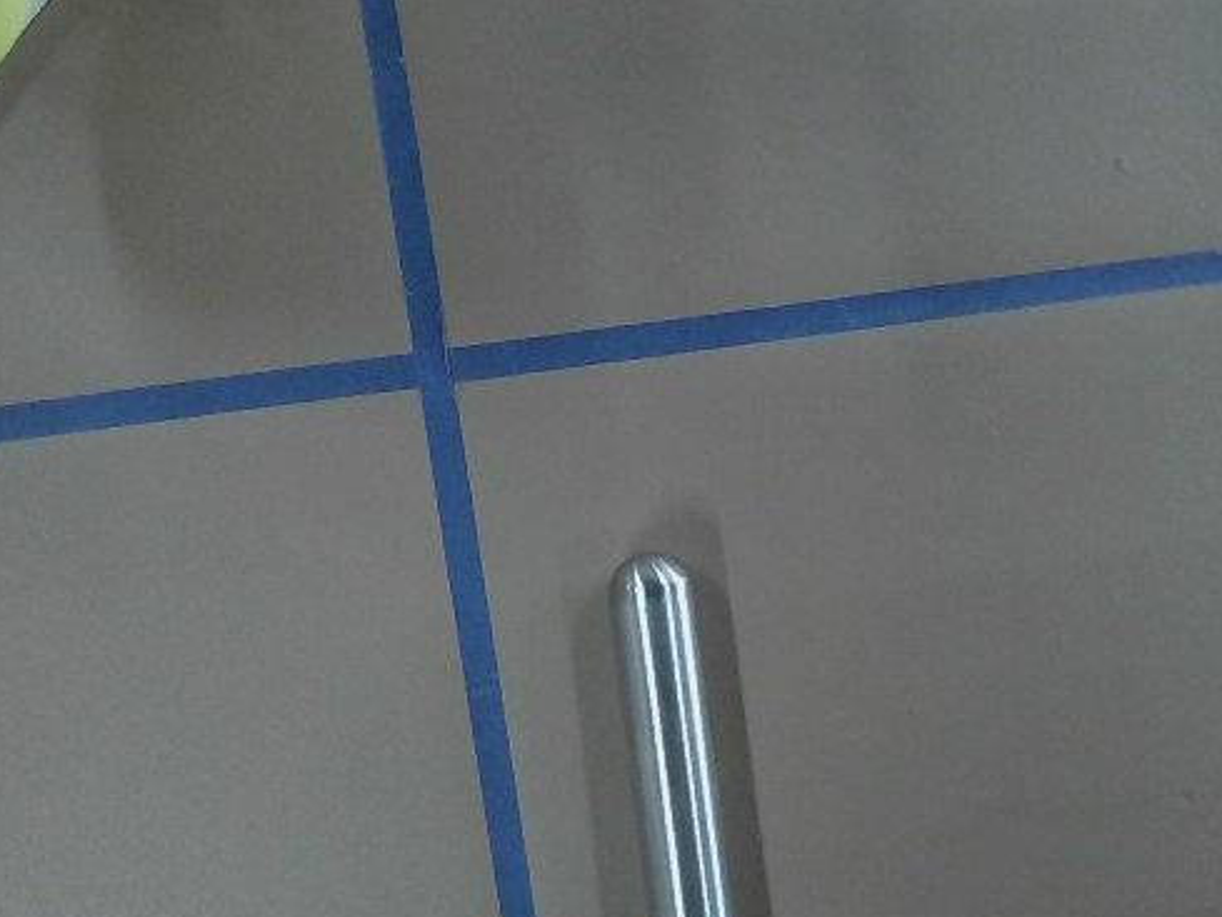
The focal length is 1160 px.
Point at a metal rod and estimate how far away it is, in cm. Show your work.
Pixel: (655, 628)
Edge pixels: (649, 861), (720, 852)
Size in the image = sqrt((720 - 649)^2 + (861 - 852)^2) = 72 px
True size ≈ 2.1 cm
Distance = focal length * true size / size in the image = 1160 * 2.1 / 72 = 33.8 cm
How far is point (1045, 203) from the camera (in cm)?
33.8
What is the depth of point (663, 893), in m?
0.335
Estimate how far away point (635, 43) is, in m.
0.323
